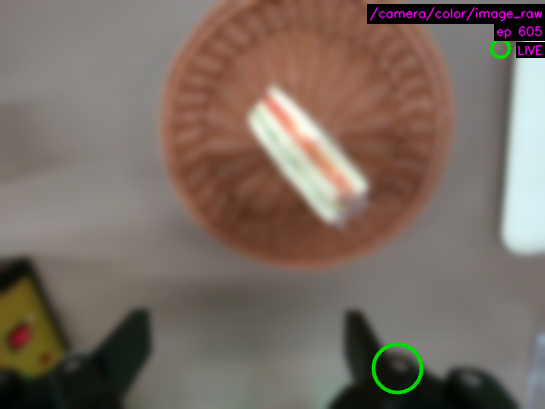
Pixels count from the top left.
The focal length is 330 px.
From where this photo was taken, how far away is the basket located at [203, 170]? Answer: Approximately 38.1 cm
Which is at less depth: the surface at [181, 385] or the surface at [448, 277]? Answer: The surface at [448, 277]
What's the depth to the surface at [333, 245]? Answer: Approximately 39.0 cm
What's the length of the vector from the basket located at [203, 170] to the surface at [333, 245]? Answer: Approximately 17.4 cm
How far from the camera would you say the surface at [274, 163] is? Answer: Approximately 37.7 cm
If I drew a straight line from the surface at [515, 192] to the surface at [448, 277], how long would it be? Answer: Approximately 13.4 cm
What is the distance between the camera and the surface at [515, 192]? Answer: Approximately 39.7 cm
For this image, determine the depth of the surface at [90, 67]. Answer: Approximately 36.6 cm
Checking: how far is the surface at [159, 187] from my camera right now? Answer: Approximately 41.3 cm
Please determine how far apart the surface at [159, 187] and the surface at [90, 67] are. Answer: Approximately 15.1 cm
